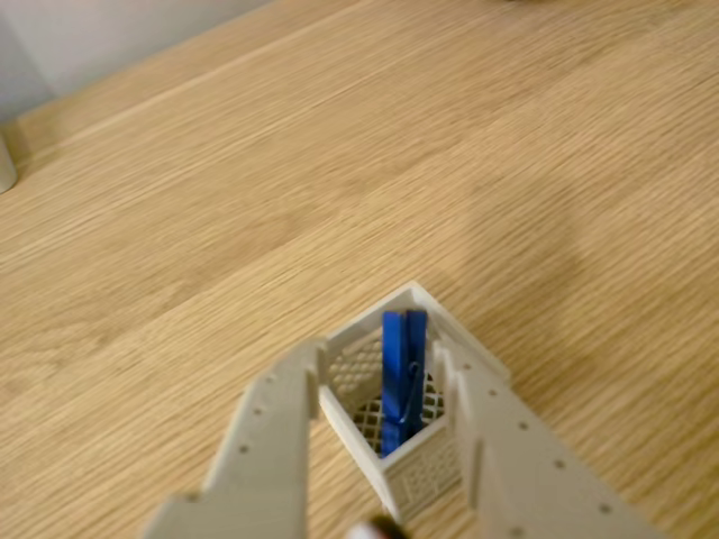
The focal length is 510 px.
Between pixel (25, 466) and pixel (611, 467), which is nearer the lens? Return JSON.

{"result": "pixel (611, 467)"}

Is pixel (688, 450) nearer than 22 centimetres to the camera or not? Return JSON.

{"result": true}

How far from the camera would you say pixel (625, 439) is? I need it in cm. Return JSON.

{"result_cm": 15.2}

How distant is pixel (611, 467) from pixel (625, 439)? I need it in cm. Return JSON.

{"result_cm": 1.2}

